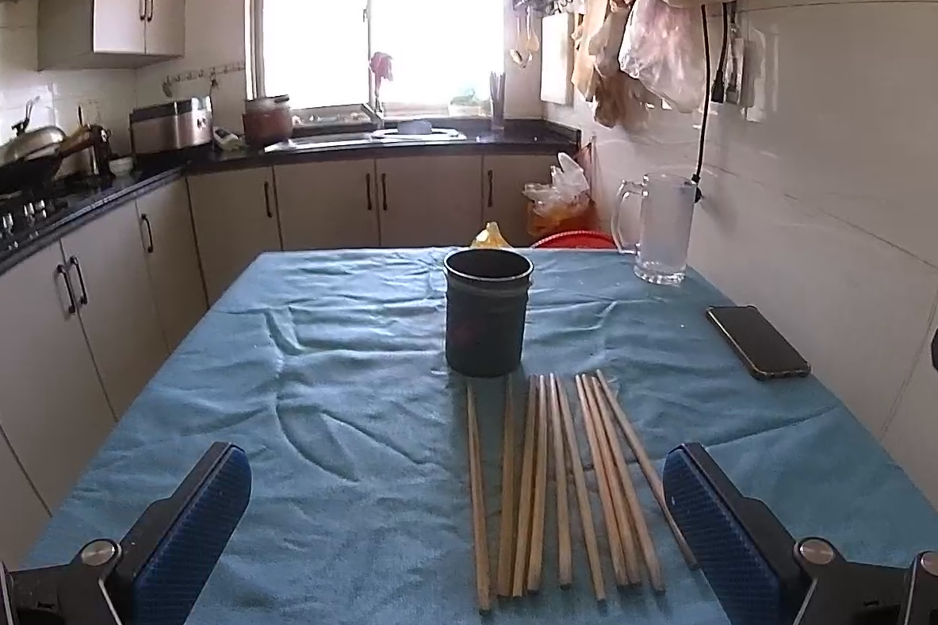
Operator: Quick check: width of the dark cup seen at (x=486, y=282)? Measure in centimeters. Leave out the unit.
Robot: 7.1
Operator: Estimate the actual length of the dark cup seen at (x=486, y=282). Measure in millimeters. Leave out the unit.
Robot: 122
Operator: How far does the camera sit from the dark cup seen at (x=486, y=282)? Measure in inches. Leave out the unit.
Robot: 16.0
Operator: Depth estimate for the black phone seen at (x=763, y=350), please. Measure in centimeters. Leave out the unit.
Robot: 46.8
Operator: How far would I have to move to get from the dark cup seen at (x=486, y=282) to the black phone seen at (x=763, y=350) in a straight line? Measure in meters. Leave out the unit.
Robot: 0.331
